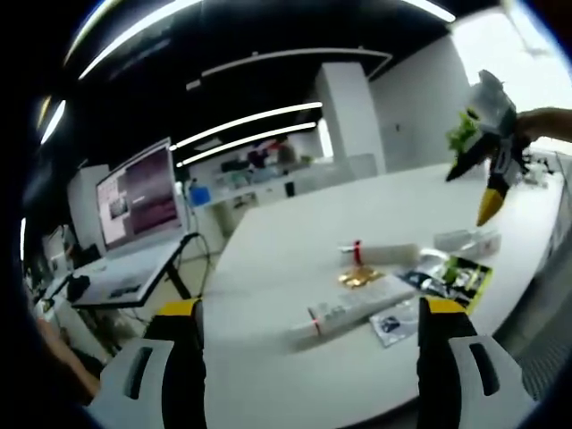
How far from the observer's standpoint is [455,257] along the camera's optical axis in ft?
0.851

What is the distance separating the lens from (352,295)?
0.248 metres

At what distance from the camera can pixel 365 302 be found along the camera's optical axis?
230mm

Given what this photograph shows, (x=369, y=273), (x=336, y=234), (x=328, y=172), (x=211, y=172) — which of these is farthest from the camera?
(x=211, y=172)

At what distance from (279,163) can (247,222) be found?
346.9 cm

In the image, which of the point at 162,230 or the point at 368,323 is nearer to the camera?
the point at 368,323

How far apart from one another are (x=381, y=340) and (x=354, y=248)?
0.637 ft

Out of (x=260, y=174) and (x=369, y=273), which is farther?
(x=260, y=174)

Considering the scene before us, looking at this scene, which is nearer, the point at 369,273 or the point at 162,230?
the point at 369,273

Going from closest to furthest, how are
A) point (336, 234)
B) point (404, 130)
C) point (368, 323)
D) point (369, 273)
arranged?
point (368, 323), point (369, 273), point (336, 234), point (404, 130)

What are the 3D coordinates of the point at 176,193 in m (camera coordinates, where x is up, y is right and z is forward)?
(0.062, -0.300, 0.370)

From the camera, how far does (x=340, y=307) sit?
227 millimetres

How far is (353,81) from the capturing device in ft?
7.425

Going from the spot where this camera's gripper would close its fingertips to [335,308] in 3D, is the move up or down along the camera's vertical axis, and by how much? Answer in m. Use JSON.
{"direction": "down", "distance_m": 0.065}

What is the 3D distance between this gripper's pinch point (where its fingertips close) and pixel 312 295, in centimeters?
19.8

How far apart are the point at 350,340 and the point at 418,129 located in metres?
3.152

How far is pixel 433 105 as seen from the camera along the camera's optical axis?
73.36 inches

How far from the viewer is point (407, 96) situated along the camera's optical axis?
7.302 feet

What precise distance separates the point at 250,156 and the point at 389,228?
478.1 cm

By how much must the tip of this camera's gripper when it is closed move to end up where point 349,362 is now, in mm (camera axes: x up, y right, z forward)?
(-113, 54, 44)

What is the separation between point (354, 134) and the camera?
8.435ft

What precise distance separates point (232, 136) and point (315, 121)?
7.202 ft

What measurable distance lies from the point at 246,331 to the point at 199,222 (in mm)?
2550

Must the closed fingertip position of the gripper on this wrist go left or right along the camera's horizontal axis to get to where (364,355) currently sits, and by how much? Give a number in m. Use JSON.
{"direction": "right", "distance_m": 0.072}

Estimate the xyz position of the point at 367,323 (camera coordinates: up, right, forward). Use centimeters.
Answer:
(-13.8, 8.5, 21.8)

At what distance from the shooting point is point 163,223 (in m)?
0.364

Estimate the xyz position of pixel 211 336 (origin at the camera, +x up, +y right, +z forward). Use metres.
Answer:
(-0.191, -0.152, 0.241)
